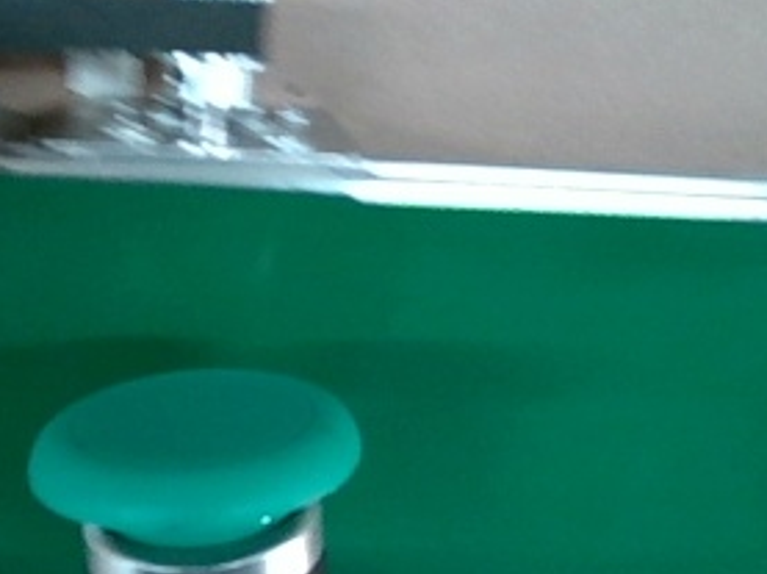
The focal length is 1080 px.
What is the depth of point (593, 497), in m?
0.184
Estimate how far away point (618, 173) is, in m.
0.240
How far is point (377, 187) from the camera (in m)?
0.163
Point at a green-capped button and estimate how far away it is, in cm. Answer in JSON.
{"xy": [192, 458], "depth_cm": 12.8}
